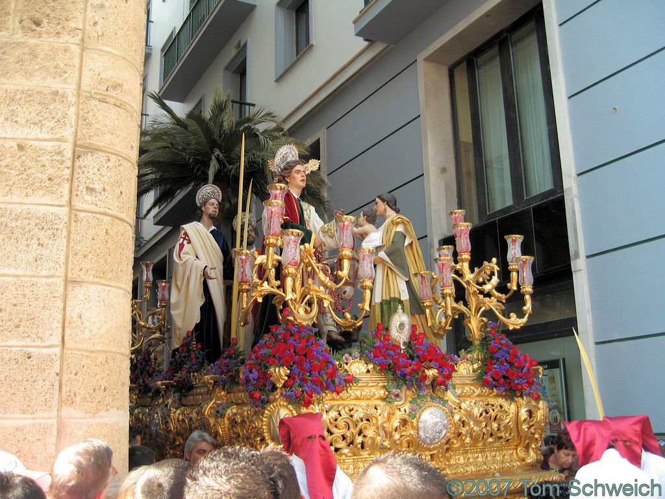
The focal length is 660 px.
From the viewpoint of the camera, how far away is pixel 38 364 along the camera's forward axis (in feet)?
11.0

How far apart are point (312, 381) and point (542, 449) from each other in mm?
2689

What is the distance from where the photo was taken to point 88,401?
3.43 m

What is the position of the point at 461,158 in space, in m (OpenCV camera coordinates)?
(1.84, -1.30, 9.46)

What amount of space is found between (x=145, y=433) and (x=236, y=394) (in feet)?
5.60

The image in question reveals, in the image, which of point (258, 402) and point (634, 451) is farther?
point (258, 402)

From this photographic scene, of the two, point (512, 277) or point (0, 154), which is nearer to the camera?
point (0, 154)

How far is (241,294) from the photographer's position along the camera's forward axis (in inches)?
244

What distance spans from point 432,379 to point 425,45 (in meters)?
6.09

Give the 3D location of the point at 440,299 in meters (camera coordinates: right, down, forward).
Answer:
(0.99, 0.46, 6.07)

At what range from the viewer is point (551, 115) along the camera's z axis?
8.10m

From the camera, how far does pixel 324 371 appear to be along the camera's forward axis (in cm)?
478

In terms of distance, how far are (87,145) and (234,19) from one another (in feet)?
41.8

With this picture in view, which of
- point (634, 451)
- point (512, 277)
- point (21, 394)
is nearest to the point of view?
point (21, 394)

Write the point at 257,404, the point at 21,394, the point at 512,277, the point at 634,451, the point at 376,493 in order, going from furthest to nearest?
the point at 512,277
the point at 257,404
the point at 634,451
the point at 21,394
the point at 376,493

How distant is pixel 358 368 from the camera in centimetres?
506

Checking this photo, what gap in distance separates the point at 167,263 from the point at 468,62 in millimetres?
10945

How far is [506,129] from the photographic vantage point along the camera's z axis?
28.9ft

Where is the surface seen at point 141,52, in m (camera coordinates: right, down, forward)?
(-1.19, -1.22, 4.12)

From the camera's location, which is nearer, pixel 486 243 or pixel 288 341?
pixel 288 341

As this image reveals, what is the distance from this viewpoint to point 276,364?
4.77 m

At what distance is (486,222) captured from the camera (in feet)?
27.7

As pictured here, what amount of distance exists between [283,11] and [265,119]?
3368mm
